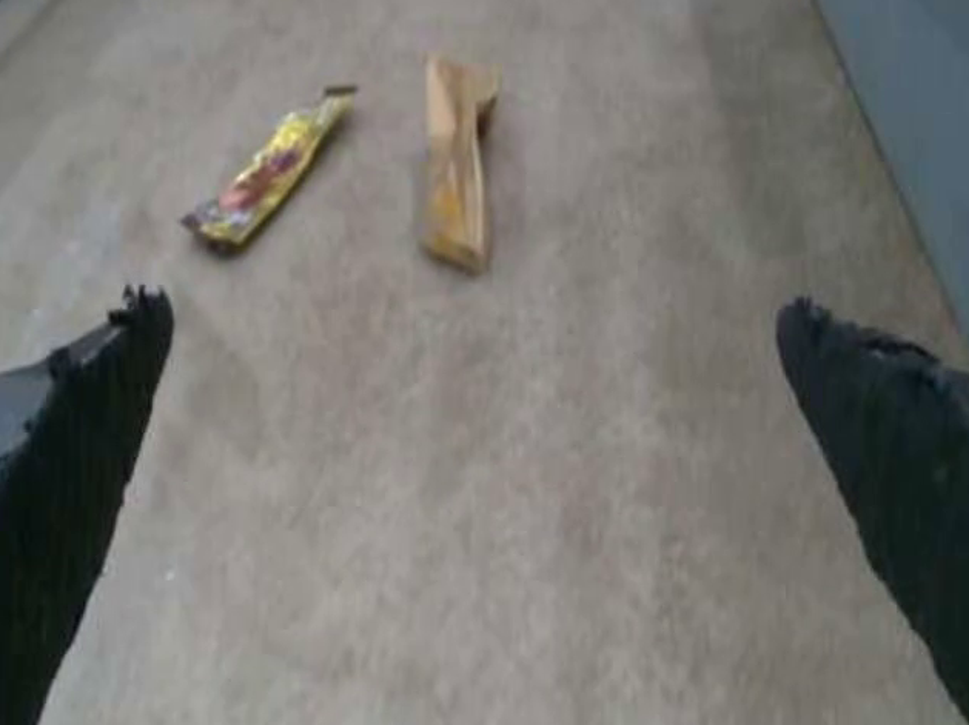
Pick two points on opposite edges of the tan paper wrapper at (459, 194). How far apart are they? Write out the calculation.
Real span: about 16.7 cm
Edge pixels: (458, 265), (462, 65)
Span in the image = sqrt((462 - 458)^2 + (265 - 65)^2) = 200 px
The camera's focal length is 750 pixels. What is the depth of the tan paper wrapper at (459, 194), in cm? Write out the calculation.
Depth = focal length * real span / span in the image = 750 * 16.7 / 200 = 62.6 cm
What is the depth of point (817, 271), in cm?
54.5
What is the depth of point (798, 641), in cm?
39.0
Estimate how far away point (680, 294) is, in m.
0.557
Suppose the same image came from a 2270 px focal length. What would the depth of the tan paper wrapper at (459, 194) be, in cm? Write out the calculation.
Depth = focal length * real span / span in the image = 2270 * 16.7 / 200 = 189.5 cm
